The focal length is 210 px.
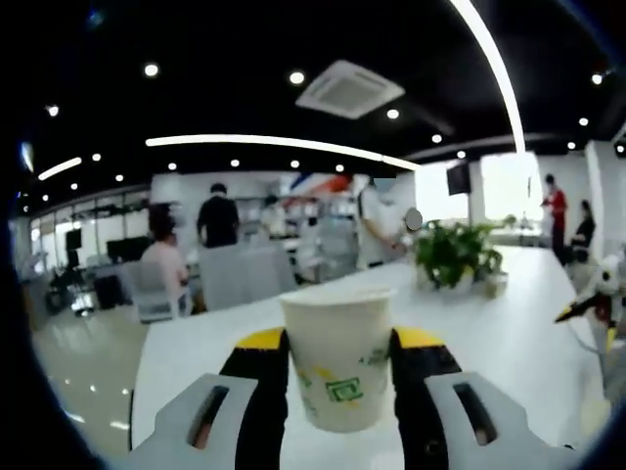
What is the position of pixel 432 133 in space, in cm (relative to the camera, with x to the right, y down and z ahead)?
(203.4, -219.8, 353.2)

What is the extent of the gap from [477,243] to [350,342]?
715 millimetres

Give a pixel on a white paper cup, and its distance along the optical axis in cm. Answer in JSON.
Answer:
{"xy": [338, 354], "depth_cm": 8.6}

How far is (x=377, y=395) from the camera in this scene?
0.088 m

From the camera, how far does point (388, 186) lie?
1.483m

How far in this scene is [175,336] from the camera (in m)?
0.498

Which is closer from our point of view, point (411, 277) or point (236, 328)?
point (236, 328)

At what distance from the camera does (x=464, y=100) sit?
2.156 metres

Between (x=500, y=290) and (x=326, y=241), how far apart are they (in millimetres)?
2470

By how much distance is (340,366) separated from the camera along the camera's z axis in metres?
0.086

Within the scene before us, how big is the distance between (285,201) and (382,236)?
4022 mm

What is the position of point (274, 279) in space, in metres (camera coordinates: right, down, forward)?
(-0.287, 0.187, 0.967)

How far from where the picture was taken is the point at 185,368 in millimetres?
353

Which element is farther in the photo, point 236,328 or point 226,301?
point 226,301

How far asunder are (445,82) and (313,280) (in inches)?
126.52

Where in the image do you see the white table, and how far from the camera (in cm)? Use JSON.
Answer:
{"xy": [196, 342], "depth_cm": 48.7}

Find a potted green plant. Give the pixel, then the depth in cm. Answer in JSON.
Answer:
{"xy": [455, 253], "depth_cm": 59.9}

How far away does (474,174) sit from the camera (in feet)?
13.718

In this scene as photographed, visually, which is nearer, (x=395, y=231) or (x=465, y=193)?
(x=395, y=231)

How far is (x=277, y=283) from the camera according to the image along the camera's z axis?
0.972 meters
